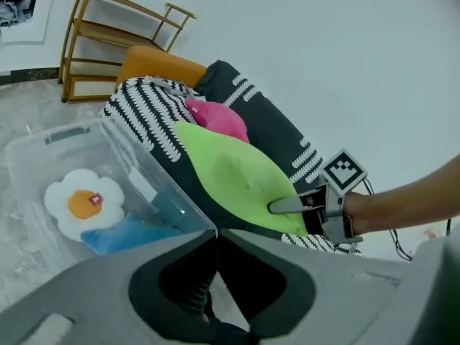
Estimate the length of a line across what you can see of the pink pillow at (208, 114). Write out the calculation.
True size ≈ 26.2 cm
Edge pixels: (188, 108), (245, 126)
Apparent size = √((245 - 188)² + (126 - 108)²) = 60 px
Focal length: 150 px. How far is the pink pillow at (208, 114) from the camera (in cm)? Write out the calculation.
Distance = focal length · true size / apparent size = 150 · 26.2 / 60 = 65.5 cm
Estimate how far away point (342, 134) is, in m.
0.81
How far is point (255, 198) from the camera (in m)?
0.29
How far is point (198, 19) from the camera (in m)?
1.01
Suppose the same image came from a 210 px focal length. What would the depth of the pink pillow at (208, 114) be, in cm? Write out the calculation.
Distance = focal length · true size / apparent size = 210 · 26.2 / 60 = 91.7 cm
